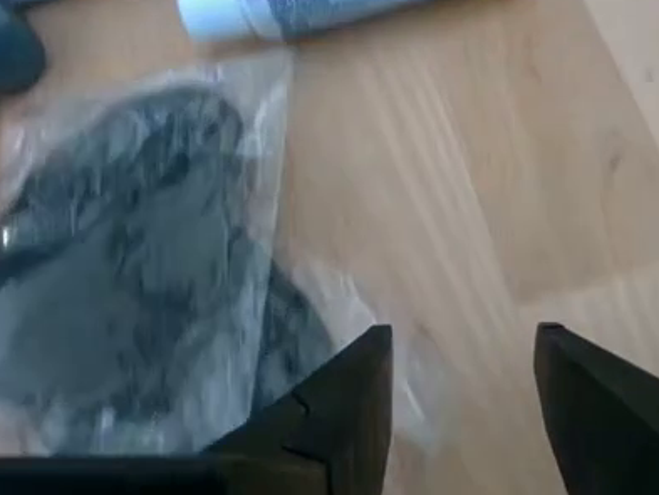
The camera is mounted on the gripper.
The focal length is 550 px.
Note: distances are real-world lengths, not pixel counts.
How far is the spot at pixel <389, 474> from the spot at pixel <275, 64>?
Approximately 13 cm.
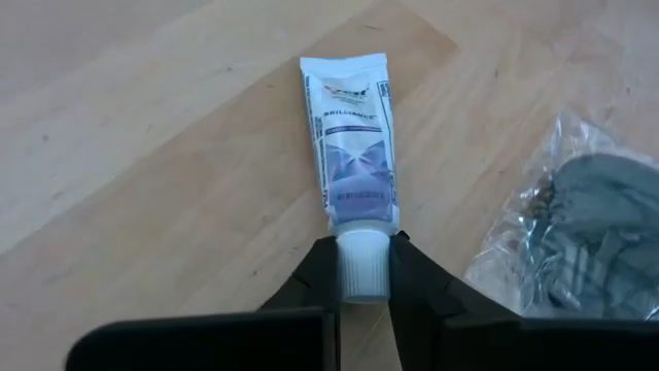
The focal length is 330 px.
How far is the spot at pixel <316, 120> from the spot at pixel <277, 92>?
Approximately 2 cm.
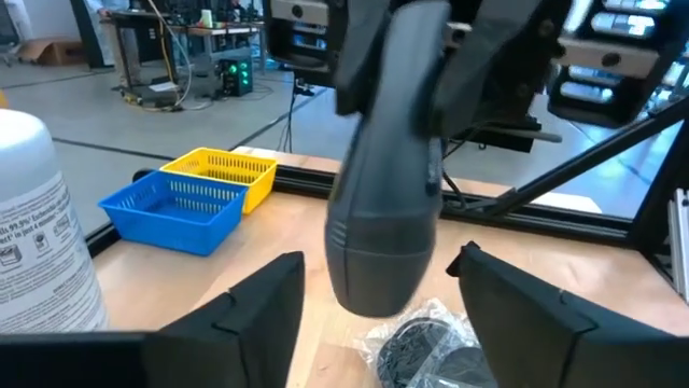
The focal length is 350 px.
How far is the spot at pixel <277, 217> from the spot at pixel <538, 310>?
Approximately 50 cm.
